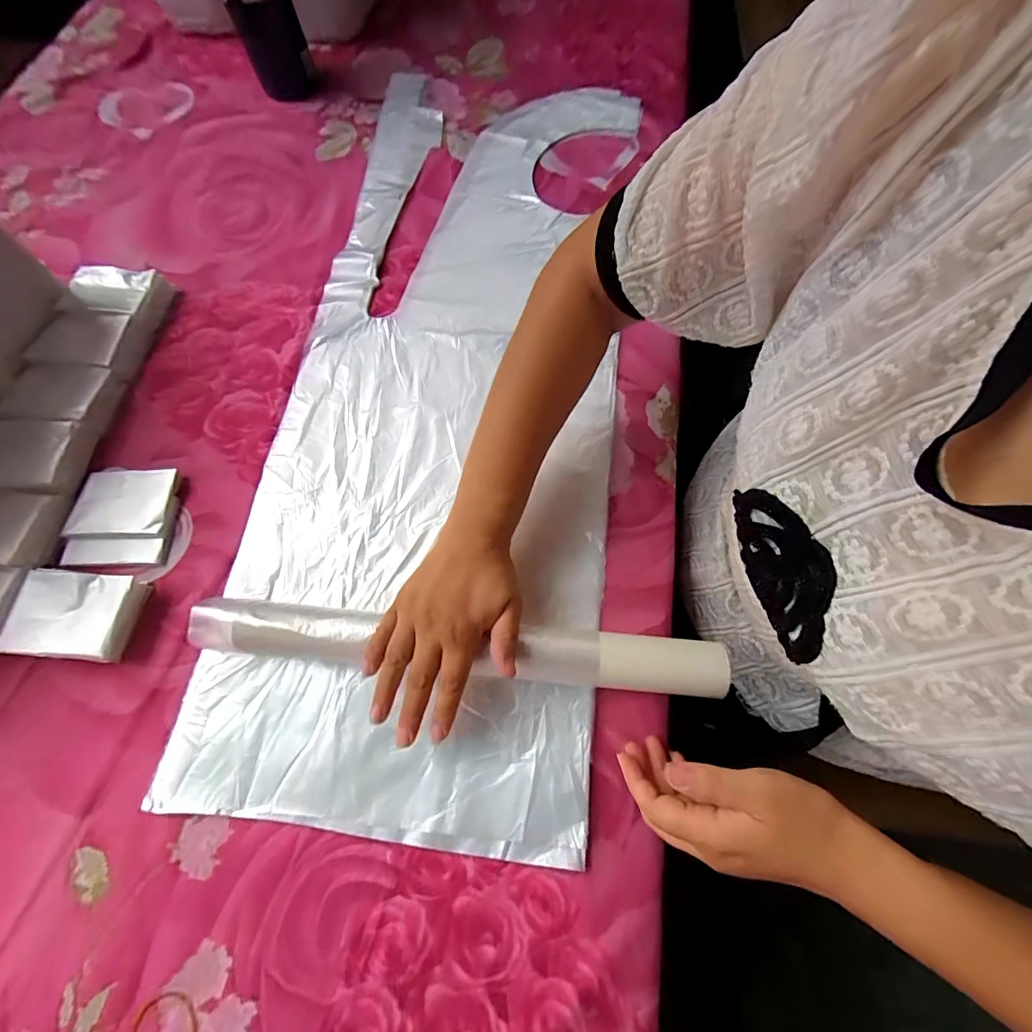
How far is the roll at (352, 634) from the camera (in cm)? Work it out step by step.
Endpoints: (187, 623), (732, 671)
True size ≈ 41.3 cm
Size in the image = √((732 - 187)² + (671 - 623)²) = 547 px
Focal length ≈ 450 px
Depth = focal length · true size / size in the image = 450 · 41.3 / 547 = 34.0 cm
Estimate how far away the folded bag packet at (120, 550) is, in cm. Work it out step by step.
Endpoints: (61, 552), (167, 552)
True size ≈ 9.0 cm
Size in the image = 167 - 61 = 106 px
Depth = focal length · true size / size in the image = 450 · 9.0 / 106 = 38.2 cm
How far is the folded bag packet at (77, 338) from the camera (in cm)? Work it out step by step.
Endpoints: (24, 357), (130, 316)
True size ≈ 11.5 cm
Size in the image = √((130 - 24)² + (357 - 316)²) = 114 px
Depth = focal length · true size / size in the image = 450 · 11.5 / 114 = 45.4 cm
